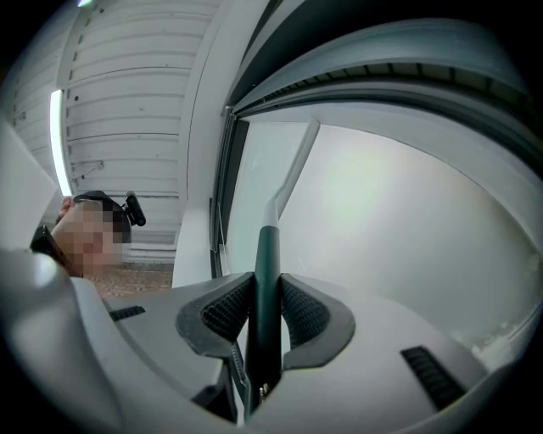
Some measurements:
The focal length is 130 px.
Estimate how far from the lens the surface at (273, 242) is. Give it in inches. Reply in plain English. The estimated depth of the surface at (273, 242) from the camera is 4.6 inches.
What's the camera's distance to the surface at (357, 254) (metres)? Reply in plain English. Relative to the camera, the surface at (357, 254) sits at a depth of 0.124 metres.
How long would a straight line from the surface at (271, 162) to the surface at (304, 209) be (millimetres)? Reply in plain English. The Euclidean distance from the surface at (271, 162) to the surface at (304, 209) measures 178 millimetres.
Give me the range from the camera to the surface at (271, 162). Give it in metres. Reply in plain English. Measured from the camera, the surface at (271, 162) is 0.314 metres away.
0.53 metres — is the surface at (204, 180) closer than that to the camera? No
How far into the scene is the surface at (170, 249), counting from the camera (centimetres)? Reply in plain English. The surface at (170, 249) appears at a camera distance of 148.1 centimetres.
